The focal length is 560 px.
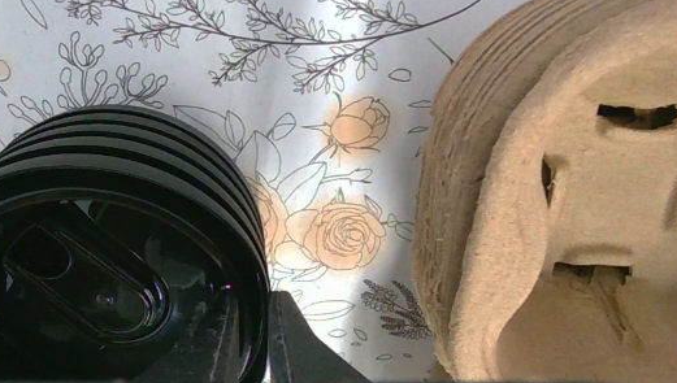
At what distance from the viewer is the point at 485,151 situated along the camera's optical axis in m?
0.12

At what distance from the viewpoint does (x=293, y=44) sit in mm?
175

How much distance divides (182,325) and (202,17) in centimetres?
9.3

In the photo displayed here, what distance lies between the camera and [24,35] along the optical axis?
6.49 inches

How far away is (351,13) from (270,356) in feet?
0.37

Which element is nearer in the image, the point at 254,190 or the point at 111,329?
the point at 111,329

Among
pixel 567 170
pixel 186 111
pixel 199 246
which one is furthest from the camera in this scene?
pixel 186 111

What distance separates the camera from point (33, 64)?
0.17 meters

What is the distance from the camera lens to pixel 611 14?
10.6 centimetres

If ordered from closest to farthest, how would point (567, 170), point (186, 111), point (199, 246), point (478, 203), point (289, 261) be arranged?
point (478, 203), point (199, 246), point (567, 170), point (186, 111), point (289, 261)

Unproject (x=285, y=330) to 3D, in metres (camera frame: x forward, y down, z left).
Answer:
(0.108, 0.027, 0.011)

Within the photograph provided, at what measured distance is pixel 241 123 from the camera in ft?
0.59

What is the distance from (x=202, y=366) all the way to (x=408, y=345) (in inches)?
5.56

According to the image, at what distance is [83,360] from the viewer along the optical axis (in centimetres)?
15.4

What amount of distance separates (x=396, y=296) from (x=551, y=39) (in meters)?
0.12

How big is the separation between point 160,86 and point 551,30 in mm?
115

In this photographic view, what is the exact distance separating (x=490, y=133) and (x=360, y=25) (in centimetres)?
7.6

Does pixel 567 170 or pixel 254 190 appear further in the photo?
pixel 254 190

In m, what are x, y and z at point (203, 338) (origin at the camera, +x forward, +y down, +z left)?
(0.102, 0.028, 0.026)

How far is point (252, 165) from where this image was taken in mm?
186

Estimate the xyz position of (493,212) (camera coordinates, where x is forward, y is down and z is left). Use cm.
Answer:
(11.0, 0.4, -2.9)

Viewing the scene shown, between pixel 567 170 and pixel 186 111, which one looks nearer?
pixel 567 170

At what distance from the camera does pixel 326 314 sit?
20.8cm
